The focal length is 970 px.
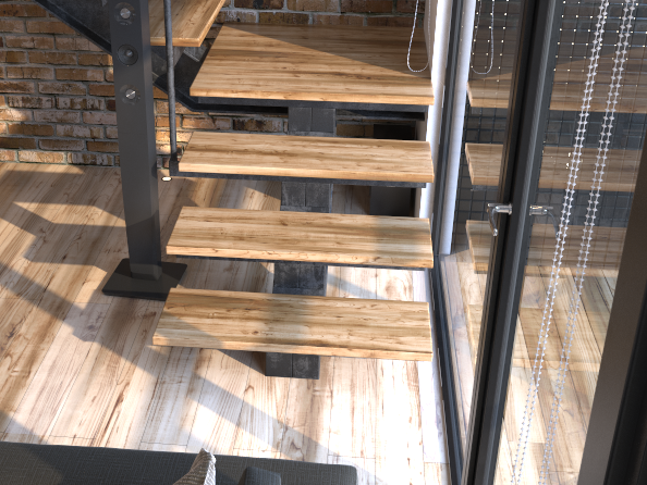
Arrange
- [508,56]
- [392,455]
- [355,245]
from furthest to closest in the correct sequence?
[355,245] > [392,455] > [508,56]

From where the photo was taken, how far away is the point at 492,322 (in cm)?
221

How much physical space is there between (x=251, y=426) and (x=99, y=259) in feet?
3.98

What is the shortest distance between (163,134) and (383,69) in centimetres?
129

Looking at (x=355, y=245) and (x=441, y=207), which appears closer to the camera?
(x=355, y=245)

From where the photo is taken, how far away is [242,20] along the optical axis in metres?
4.26

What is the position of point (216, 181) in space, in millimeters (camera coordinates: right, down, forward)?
(-507, -290, 4529)

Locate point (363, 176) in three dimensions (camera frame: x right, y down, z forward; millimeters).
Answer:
(135, -227, 3322)

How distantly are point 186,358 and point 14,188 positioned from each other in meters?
1.62

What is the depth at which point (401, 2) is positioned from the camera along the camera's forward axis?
13.8 ft

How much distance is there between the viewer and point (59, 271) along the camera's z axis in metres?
3.75

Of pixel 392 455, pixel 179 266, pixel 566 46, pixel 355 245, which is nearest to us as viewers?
pixel 566 46

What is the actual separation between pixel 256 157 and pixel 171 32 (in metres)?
0.52

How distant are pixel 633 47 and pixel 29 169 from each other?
379 centimetres

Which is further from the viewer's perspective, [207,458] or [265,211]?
[265,211]

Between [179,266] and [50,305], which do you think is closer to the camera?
[50,305]

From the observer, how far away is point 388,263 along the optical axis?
10.4 ft

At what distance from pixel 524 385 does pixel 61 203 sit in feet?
9.39

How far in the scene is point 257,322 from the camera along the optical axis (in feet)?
10.3

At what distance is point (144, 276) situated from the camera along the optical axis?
3659 millimetres

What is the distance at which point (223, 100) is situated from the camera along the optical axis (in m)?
3.58

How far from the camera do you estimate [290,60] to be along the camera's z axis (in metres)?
3.79

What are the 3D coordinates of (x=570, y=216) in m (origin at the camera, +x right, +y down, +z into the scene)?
(0.40, -0.04, 1.58)
